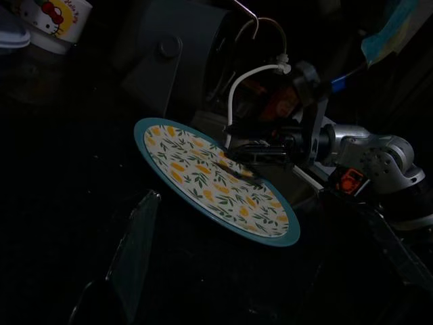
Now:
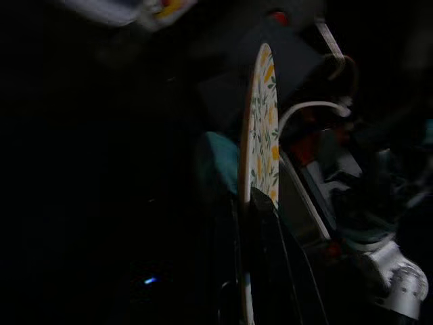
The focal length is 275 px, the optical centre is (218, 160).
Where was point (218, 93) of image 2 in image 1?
[146, 71]
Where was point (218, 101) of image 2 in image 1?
[149, 79]
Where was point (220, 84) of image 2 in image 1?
[144, 62]
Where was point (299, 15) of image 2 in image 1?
out of view
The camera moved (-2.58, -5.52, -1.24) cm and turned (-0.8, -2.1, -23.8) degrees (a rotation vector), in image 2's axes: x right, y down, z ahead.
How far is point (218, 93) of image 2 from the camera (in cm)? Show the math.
Same point in image 1: (146, 71)
Lens distortion: small
Without the rotation = (146, 71) rotated by (0.8, 2.1, 23.8) degrees = (199, 48)
Shift in y = 48 - 93 = -45 px
Pixels from centre = 48 - 160 = -112 px
Depth = (focal length * move down - pixels from centre * move ahead) / shift = (275 * (-5.52) - (-112) * (-1.24)) / (-45) = (-1518 - 138.88) / (-45) = -1656.88 / (-45) = 36.8 cm
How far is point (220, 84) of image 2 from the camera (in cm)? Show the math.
Same point in image 1: (144, 62)
Lens distortion: small
Without the rotation = (144, 62) rotated by (0.8, 2.1, 23.8) degrees = (200, 39)
Shift in y = 39 - 84 = -45 px
Pixels from centre = 39 - 160 = -121 px
Depth = (focal length * move down - pixels from centre * move ahead) / shift = (275 * (-5.52) - (-121) * (-1.24)) / (-45) = (-1518 - 150.04) / (-45) = -1668.04 / (-45) = 37.1 cm
